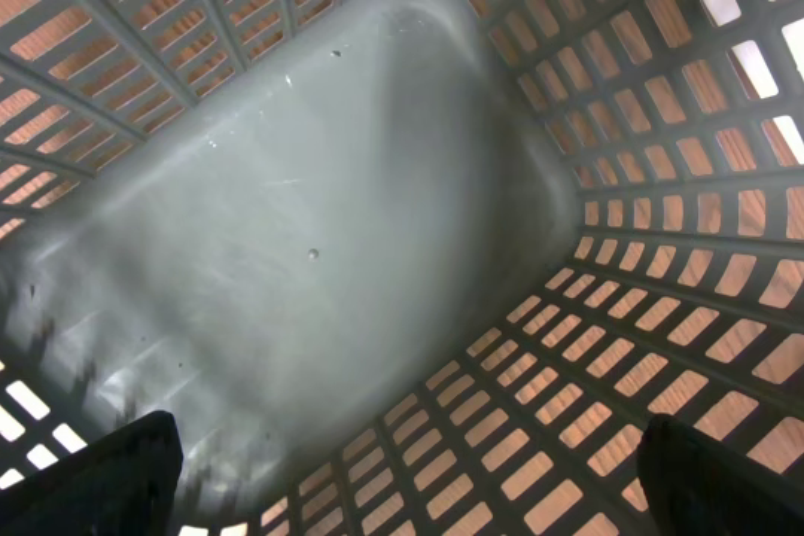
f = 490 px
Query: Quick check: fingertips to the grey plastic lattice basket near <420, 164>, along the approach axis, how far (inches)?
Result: 10.3 in
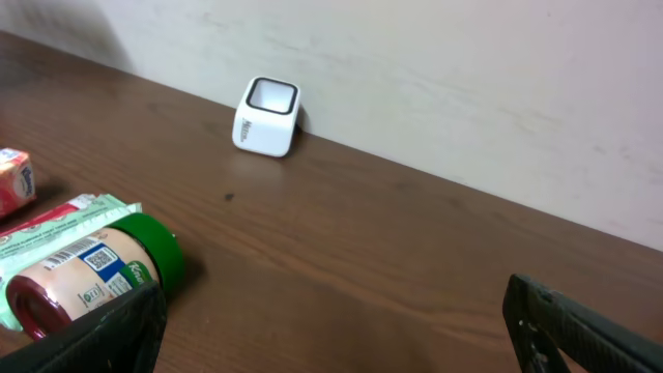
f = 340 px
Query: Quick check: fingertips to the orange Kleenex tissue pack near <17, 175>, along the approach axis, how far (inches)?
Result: 7.6 in
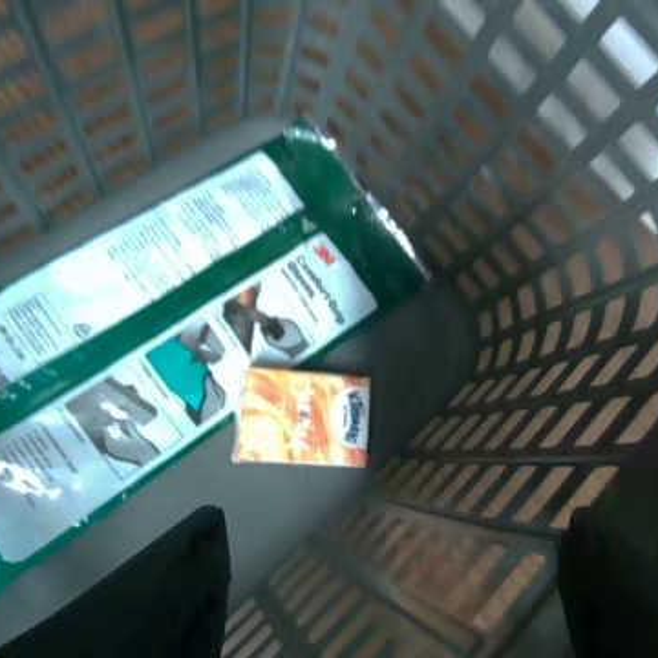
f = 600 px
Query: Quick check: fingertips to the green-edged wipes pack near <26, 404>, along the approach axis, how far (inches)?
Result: 7.4 in
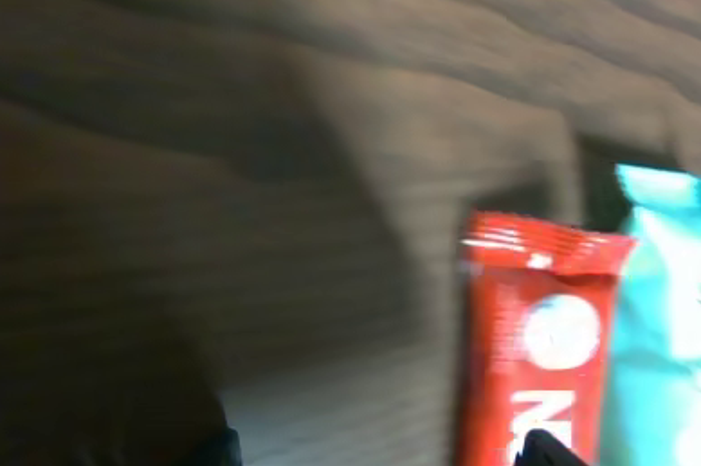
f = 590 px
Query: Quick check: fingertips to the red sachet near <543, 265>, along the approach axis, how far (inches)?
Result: 1.4 in
